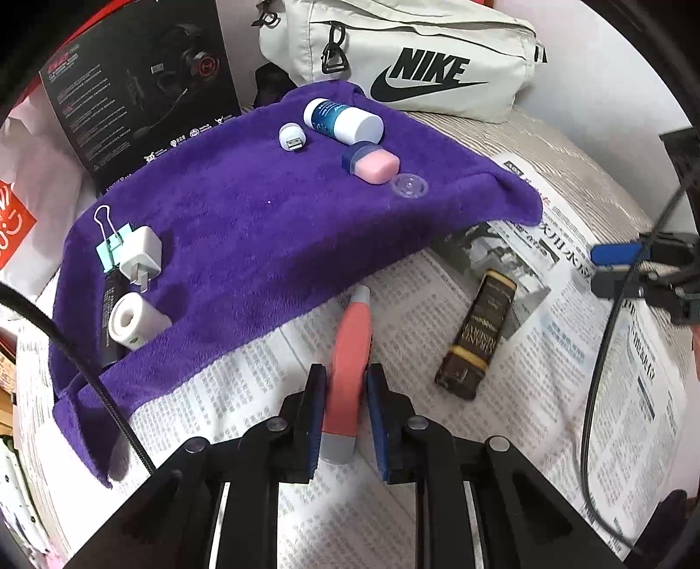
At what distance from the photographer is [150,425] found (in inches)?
4.48

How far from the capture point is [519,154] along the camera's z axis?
0.224m

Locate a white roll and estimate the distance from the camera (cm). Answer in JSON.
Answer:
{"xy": [133, 323], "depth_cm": 10.7}

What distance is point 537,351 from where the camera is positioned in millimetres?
125

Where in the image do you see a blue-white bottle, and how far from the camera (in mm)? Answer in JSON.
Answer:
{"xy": [343, 121], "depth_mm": 185}

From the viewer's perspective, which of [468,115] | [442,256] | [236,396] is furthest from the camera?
[468,115]

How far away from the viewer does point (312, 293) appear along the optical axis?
0.131 metres

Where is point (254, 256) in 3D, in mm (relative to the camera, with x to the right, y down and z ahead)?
(-56, -29, 158)

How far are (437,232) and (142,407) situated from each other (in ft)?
0.686

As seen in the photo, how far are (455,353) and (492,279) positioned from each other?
53mm

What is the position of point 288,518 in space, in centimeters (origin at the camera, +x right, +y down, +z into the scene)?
(-2.6, 10.0, 9.4)

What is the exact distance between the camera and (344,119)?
18.4 centimetres

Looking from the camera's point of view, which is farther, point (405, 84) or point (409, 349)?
point (405, 84)

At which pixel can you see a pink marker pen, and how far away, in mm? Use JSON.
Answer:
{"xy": [350, 350], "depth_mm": 122}

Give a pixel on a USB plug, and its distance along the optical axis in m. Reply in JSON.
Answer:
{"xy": [292, 138], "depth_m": 0.200}

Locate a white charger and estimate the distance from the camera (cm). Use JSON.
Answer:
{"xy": [141, 256], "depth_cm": 13.6}

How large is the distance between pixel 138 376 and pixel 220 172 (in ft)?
0.620

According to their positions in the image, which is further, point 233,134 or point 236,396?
point 233,134

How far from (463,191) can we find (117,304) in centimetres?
21.1

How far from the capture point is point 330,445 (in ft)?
0.339

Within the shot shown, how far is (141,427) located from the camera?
0.370 feet

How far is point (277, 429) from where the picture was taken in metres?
0.074

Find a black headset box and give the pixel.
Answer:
(139, 88)
